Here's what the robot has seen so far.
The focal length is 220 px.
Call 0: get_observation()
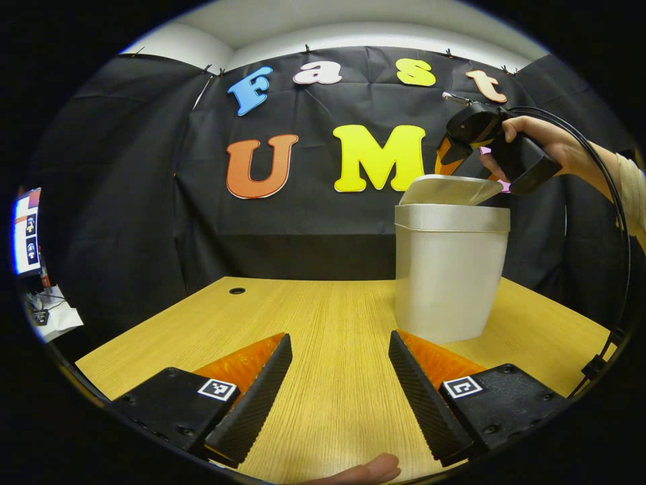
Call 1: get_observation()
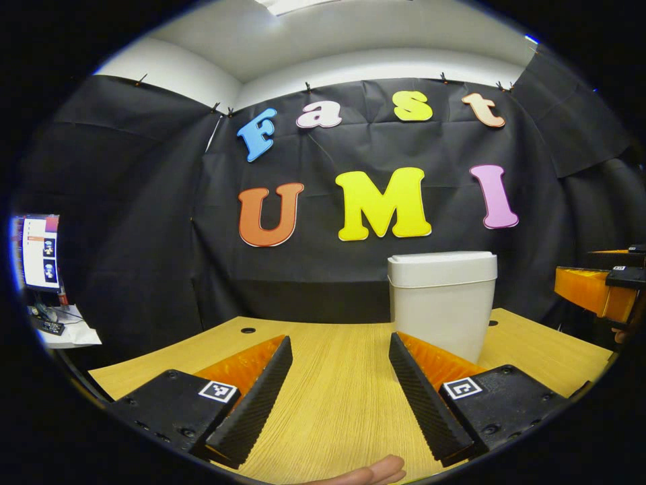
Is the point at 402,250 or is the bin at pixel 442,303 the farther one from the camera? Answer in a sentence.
Comparing the bin at pixel 442,303 and the point at 402,250, the more distant object is the point at 402,250.

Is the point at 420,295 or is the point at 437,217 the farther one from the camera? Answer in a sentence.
Comparing the point at 420,295 with the point at 437,217, the object at greater depth is the point at 437,217.

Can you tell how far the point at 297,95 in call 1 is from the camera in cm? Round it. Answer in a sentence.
The camera sees the point at 297,95 in call 1 at a depth of 89 cm.

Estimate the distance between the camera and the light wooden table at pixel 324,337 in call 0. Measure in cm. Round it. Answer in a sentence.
The depth of the light wooden table at pixel 324,337 in call 0 is 36 cm.

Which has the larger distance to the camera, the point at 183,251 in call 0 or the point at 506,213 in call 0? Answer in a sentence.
Of the two, the point at 183,251 in call 0 and the point at 506,213 in call 0, the farther is the point at 183,251 in call 0.

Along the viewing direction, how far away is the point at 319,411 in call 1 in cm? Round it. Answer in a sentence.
The depth of the point at 319,411 in call 1 is 24 cm.

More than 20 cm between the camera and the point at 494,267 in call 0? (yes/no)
yes

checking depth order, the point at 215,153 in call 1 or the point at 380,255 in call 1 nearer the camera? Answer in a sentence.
Comparing the point at 215,153 in call 1 with the point at 380,255 in call 1, the nearer to the camera is the point at 380,255 in call 1.

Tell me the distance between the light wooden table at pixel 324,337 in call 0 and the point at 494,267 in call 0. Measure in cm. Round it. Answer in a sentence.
Between the light wooden table at pixel 324,337 in call 0 and the point at 494,267 in call 0, the distance is 33 cm.

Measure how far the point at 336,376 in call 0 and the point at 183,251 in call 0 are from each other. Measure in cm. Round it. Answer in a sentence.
Measured in 3D, the distance from the point at 336,376 in call 0 to the point at 183,251 in call 0 is 81 cm.

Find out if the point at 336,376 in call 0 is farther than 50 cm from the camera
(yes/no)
no

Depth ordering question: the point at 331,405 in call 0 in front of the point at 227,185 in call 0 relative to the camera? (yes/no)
yes

